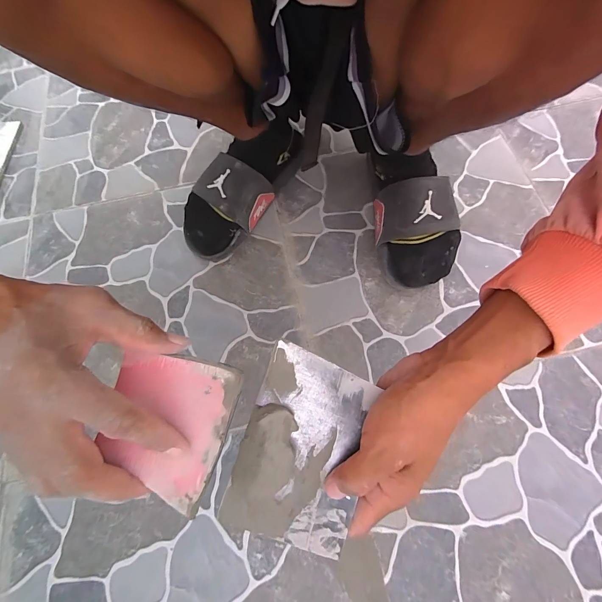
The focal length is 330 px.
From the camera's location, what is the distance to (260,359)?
43.9 cm

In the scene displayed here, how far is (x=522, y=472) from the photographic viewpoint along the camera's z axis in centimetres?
37.4

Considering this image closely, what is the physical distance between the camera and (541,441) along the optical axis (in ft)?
1.253

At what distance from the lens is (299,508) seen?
0.237 metres

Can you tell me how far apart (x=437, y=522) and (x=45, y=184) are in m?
0.775

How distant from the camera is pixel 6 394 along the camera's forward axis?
0.522 feet

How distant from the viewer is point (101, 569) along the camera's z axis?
35.7 cm

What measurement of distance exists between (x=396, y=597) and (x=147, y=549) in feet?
0.896

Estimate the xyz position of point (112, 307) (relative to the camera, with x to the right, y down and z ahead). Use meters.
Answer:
(-0.117, 0.004, 0.203)

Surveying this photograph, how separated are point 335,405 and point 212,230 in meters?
0.328

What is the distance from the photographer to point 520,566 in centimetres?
34.2

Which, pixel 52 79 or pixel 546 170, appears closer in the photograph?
pixel 546 170

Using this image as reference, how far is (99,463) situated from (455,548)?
0.370 metres

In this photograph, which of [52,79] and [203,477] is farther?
[52,79]

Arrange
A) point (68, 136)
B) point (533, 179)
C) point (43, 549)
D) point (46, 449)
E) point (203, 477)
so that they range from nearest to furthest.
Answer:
point (46, 449) < point (203, 477) < point (43, 549) < point (533, 179) < point (68, 136)

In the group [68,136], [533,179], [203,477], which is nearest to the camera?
[203,477]

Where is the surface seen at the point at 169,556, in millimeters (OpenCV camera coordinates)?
(-145, 283, 360)

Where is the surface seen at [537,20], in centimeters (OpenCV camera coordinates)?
(9.9, -11.7, 13.6)

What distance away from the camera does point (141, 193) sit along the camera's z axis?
0.548m

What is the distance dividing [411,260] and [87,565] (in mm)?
523

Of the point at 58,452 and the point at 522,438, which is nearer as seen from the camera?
the point at 58,452

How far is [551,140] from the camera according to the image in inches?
20.92

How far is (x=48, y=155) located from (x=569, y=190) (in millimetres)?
771
